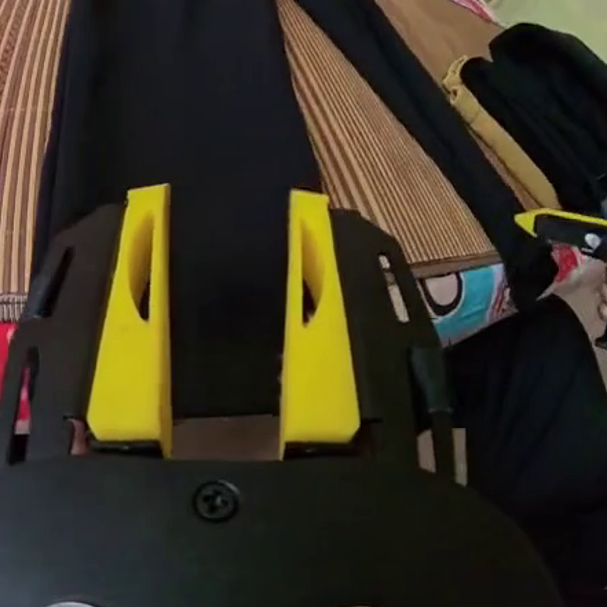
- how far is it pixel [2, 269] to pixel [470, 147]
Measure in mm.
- roughly 502 mm
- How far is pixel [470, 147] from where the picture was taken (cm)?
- About 45 cm.
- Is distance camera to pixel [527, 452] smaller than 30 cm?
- nope
